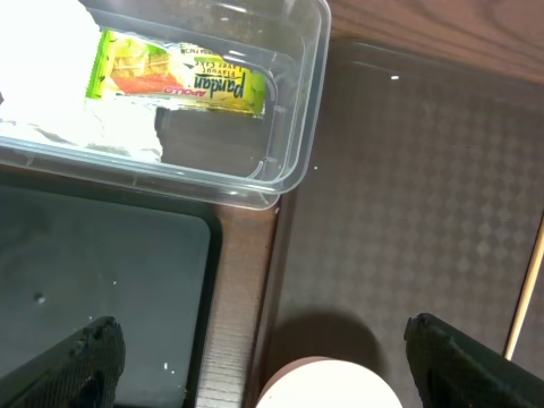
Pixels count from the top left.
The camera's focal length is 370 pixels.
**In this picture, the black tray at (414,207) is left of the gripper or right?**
right

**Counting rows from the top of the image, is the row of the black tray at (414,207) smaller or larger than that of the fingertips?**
smaller

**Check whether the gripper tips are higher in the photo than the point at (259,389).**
yes

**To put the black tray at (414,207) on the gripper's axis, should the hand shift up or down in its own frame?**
down

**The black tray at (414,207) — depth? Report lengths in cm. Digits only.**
33

